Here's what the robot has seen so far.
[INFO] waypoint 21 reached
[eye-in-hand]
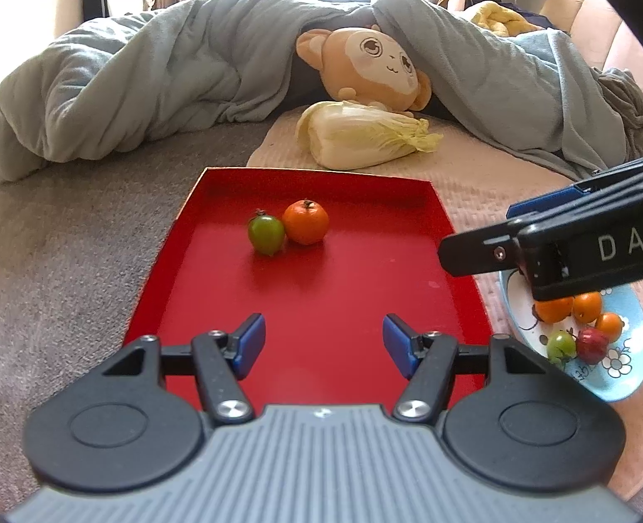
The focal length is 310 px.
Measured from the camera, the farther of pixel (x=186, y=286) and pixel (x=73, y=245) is pixel (x=73, y=245).
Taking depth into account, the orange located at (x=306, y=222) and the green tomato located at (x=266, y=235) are 3 centimeters apart.
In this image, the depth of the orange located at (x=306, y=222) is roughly 26 centimeters.
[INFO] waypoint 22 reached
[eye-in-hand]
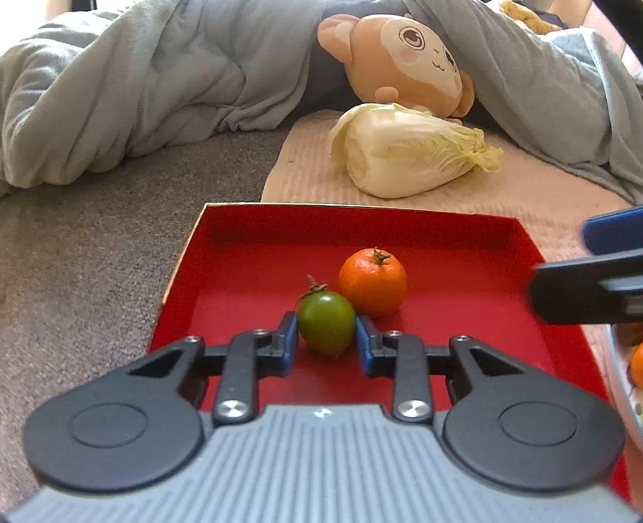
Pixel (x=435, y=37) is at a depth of 31 centimeters.
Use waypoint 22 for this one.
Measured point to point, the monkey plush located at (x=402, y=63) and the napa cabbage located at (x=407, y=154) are 15 centimeters apart.
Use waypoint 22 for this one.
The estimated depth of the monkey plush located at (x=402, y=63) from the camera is 29 centimeters.
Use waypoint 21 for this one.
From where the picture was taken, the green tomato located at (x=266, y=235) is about 25 centimeters away.
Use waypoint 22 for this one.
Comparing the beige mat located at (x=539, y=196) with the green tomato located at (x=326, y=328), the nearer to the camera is the green tomato.
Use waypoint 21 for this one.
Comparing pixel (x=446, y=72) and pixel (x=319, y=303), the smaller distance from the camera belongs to pixel (x=319, y=303).
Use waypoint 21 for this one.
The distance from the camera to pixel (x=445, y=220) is 27 centimeters.
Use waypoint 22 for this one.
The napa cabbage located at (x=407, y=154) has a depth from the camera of 24 centimeters.
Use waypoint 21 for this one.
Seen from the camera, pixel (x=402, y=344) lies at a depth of 11 centimeters.
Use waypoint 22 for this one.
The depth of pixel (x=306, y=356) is 16 centimeters.
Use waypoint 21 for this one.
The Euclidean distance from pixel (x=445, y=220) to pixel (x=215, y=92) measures 42 centimeters.
